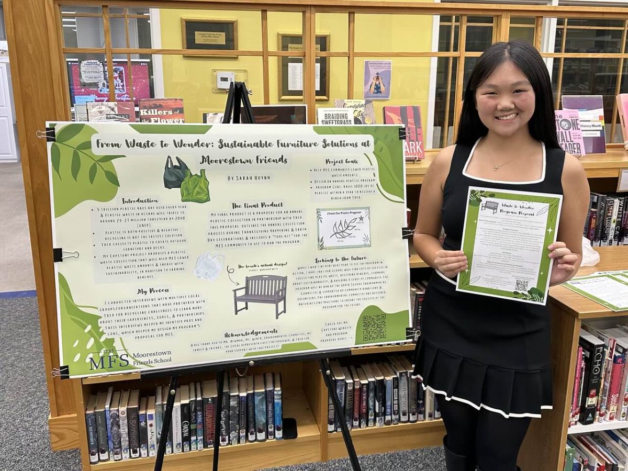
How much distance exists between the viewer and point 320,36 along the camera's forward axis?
368 centimetres

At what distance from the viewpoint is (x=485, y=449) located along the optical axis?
138cm

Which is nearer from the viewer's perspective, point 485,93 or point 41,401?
point 485,93

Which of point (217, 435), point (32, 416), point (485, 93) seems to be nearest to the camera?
point (485, 93)

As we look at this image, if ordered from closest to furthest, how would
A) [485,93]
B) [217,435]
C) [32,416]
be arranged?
[485,93], [217,435], [32,416]

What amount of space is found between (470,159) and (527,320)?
45cm

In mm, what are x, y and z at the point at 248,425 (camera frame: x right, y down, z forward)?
(-262, 762, 2002)

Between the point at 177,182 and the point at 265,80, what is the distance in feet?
2.76

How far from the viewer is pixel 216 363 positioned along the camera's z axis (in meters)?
1.31

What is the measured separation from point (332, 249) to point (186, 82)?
2181 mm

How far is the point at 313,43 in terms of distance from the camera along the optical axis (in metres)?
1.86

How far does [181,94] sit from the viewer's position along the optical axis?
10.3 feet

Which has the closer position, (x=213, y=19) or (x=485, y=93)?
(x=485, y=93)

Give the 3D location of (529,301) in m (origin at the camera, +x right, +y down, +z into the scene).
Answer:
(0.54, 0.17, 1.26)

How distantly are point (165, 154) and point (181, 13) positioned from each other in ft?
9.32

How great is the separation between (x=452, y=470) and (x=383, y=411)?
60 centimetres

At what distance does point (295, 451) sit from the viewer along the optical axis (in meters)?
2.04

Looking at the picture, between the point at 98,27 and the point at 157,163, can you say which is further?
the point at 98,27

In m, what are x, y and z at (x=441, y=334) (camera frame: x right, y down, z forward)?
(0.36, 0.28, 1.39)

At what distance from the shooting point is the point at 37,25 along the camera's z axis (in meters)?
1.66

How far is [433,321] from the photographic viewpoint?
4.65ft

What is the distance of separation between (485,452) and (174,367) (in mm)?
881

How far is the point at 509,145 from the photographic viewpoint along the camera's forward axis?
129 centimetres
